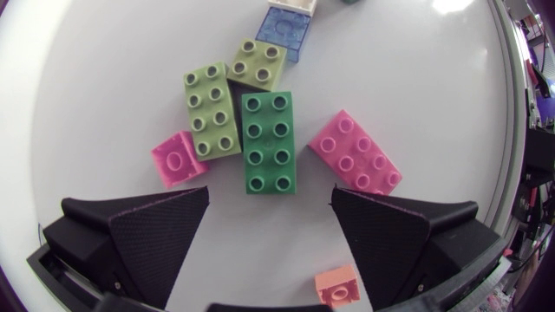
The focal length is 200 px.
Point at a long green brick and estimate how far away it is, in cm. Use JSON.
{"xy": [269, 133], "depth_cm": 11.6}
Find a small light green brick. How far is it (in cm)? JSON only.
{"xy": [257, 68], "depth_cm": 11.7}
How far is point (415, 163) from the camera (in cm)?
12.2
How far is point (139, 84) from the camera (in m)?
0.152
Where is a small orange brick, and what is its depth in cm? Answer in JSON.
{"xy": [336, 281], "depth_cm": 11.4}
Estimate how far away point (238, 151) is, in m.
0.119
